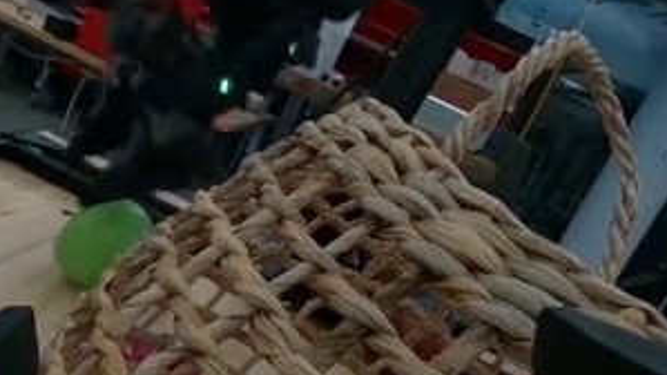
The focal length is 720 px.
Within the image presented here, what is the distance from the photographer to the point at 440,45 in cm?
69.7

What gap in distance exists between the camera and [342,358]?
17.9 centimetres

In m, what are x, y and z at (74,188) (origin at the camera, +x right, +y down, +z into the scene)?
(-0.282, 0.001, 0.756)

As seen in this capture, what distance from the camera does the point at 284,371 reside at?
0.168 m

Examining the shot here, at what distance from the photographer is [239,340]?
182 millimetres

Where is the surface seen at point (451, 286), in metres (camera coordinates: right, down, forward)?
(0.028, 0.025, 0.184)

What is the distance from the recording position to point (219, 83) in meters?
0.514

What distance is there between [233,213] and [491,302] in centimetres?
7.8

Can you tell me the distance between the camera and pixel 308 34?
552mm

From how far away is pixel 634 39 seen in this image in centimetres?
486.6

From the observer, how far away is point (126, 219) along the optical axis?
1.760 ft

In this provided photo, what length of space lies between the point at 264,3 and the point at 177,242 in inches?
12.90

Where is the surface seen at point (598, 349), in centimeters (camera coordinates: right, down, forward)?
(3.3, 2.1, 9.6)

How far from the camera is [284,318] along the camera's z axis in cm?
17.3
